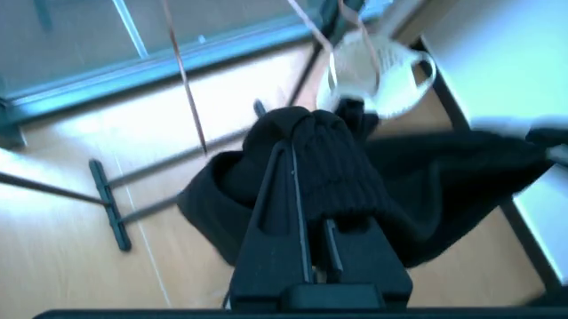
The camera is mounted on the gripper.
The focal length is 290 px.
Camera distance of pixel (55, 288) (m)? It's 1.056 m away.
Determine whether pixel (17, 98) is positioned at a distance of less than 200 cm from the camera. Yes.
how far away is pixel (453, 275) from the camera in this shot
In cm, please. That's 135.8 cm.
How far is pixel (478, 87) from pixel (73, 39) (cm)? Around 176.4 cm.
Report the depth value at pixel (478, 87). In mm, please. Approximately 1448 mm.
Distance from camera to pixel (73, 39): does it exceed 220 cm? No.
